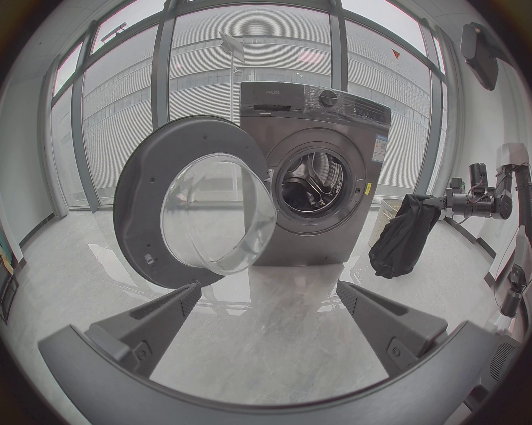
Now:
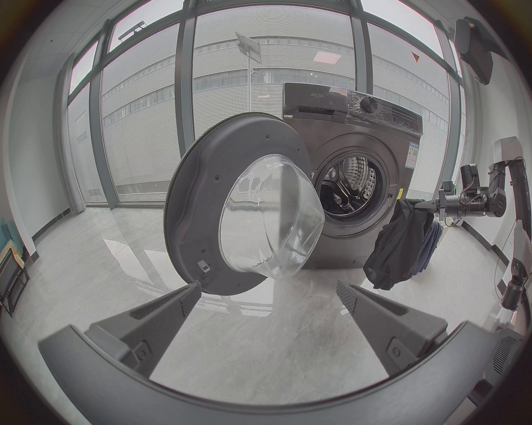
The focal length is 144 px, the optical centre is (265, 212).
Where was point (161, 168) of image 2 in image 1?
hidden
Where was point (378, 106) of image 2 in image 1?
[339, 99]
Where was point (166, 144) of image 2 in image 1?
hidden
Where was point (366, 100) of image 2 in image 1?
[325, 94]
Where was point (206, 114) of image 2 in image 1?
[182, 115]
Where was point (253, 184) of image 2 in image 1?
[188, 184]
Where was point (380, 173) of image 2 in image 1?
[344, 168]
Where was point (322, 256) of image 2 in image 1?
[293, 252]
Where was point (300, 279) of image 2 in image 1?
[271, 276]
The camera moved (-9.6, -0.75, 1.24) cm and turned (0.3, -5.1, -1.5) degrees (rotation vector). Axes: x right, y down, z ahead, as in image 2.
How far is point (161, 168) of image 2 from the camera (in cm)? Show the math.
Match in image 1: hidden, so can't triangulate
Depth ≈ 121.7 cm
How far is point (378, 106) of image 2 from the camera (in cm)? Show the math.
Match in image 1: (339, 99)
Lens distortion: too large to triangulate
Depth ≈ 34.4 cm
